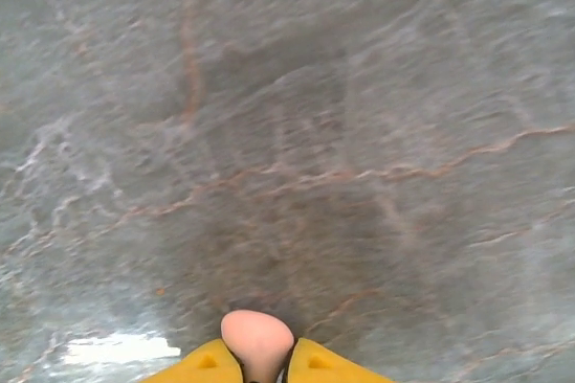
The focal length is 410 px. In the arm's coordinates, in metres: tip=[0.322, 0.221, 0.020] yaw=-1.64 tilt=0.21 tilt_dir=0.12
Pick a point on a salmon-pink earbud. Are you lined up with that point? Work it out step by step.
Salmon-pink earbud: pixel (257, 341)
Where the gripper would land: (271, 352)
Error right in the picture ≈ -0.002 m
Error up in the picture ≈ 0.007 m
Picture right, in the arm's axes = (cos(yaw), sin(yaw)) = (cos(-1.64), sin(-1.64)) = (-0.069, -0.998)
Picture up, in the arm's axes = (-sin(yaw), cos(yaw)) = (0.998, -0.069)
Move = error right × picture right + error up × picture up = -0.002 × (-0.069, -0.998) + 0.007 × (0.998, -0.069) = (0.007, 0.002) m
Goal = tip + move = (0.322, 0.221) + (0.007, 0.002) = (0.329, 0.223) m
Length of the move = √(0.007² + 0.002²) = 0.007 m
Lined up (within 0.02 m)? 0.007 < 0.02, so yes
